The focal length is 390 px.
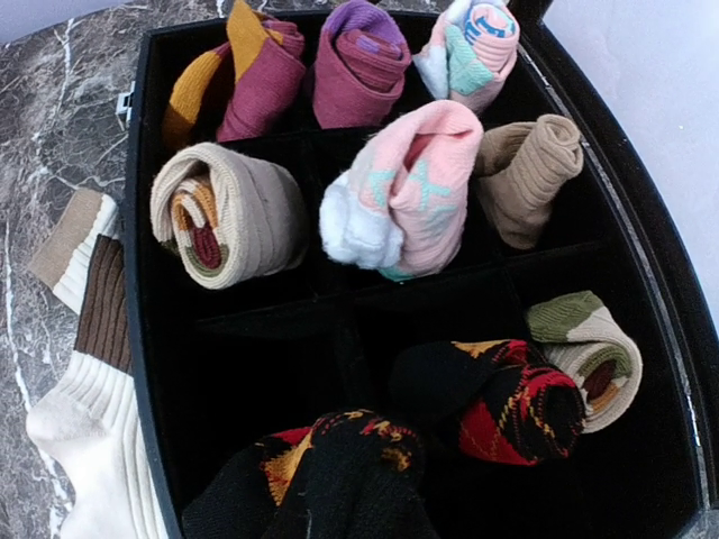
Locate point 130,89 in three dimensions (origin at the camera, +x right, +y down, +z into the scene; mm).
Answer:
(-174, -145, 251)

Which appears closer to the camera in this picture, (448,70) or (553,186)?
(553,186)

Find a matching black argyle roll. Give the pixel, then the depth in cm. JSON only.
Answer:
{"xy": [506, 404], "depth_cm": 12.1}

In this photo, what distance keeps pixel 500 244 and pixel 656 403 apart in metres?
0.13

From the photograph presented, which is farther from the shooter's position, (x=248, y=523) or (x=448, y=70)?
(x=448, y=70)

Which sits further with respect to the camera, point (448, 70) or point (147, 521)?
point (448, 70)

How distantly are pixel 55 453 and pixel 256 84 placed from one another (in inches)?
8.66

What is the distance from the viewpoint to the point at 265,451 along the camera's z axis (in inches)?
4.32

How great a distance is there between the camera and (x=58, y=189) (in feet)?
0.69

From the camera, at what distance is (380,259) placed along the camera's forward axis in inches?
5.79

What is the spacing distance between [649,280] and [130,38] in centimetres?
44.1

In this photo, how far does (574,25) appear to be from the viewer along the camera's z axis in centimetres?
18.8

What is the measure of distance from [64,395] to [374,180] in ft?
0.60

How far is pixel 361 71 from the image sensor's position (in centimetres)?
17.5

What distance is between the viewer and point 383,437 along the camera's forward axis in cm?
8.0

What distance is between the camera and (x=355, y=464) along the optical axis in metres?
0.07

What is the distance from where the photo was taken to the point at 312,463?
0.251ft

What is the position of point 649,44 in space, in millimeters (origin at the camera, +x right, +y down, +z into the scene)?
(171, -128, 146)
